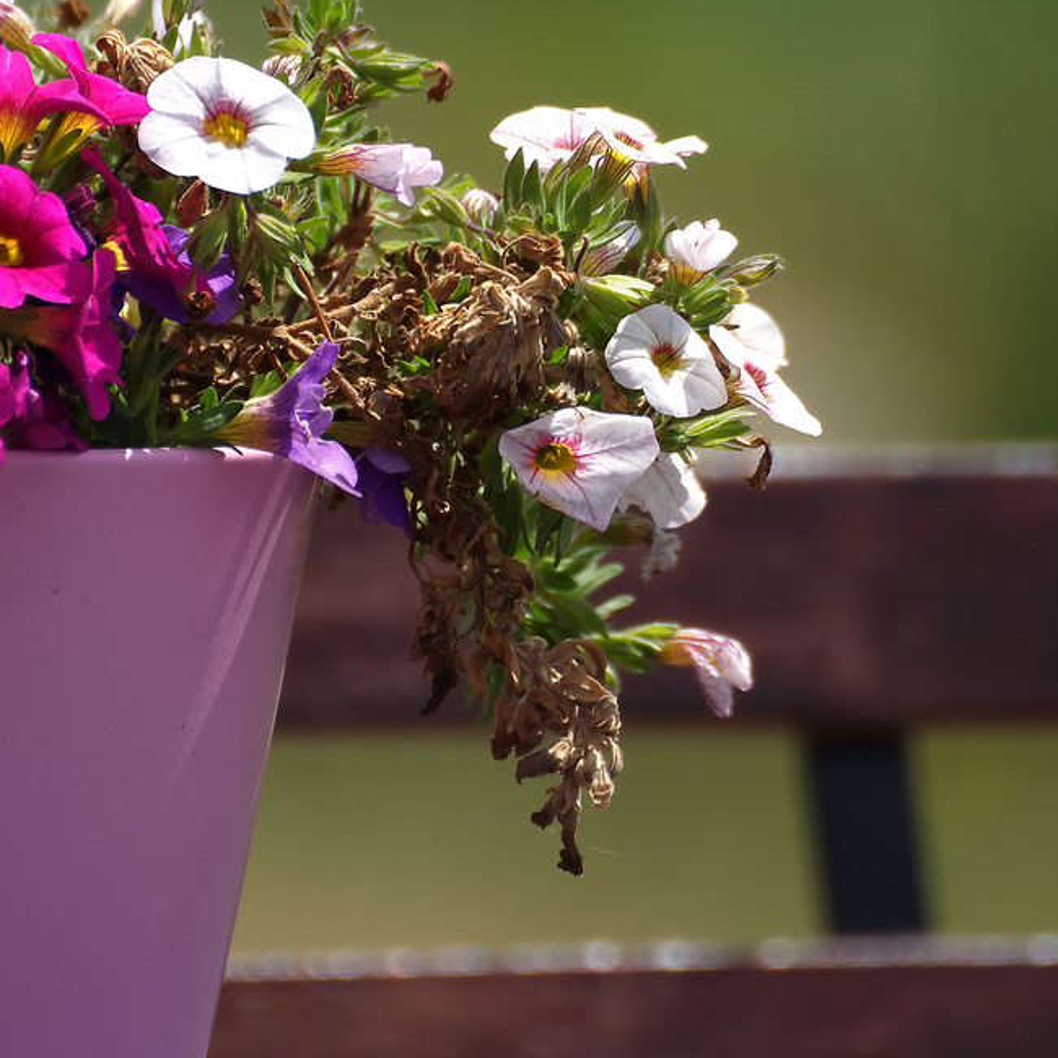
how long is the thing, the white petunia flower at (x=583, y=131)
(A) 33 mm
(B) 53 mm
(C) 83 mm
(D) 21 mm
(A)
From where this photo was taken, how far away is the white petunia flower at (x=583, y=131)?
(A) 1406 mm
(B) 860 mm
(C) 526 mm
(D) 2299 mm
(C)
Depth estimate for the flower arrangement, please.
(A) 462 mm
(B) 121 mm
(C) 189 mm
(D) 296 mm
(A)
